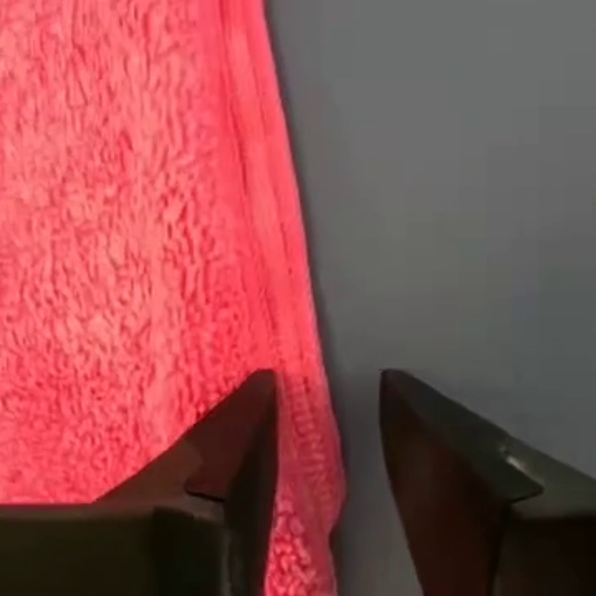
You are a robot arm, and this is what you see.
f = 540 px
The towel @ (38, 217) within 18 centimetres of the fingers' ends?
yep
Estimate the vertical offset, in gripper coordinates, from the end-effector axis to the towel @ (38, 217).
up: 3.2 centimetres
